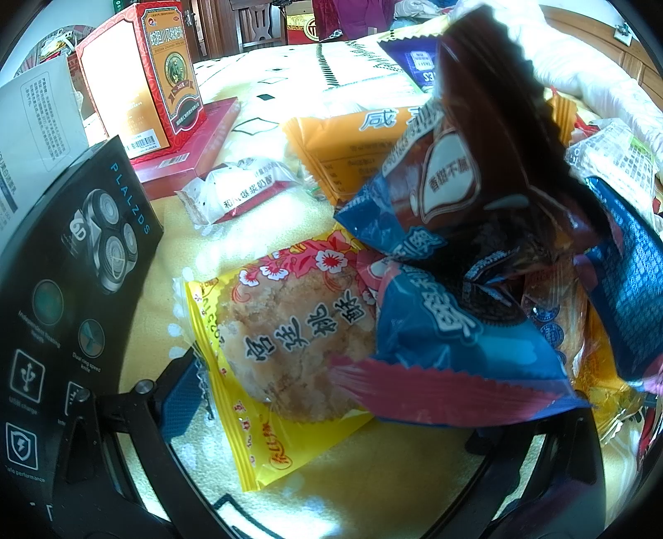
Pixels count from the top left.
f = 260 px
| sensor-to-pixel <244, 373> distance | 7.8 cm |
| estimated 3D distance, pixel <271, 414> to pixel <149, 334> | 7.3 cm |
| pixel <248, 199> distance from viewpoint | 13.7 cm |
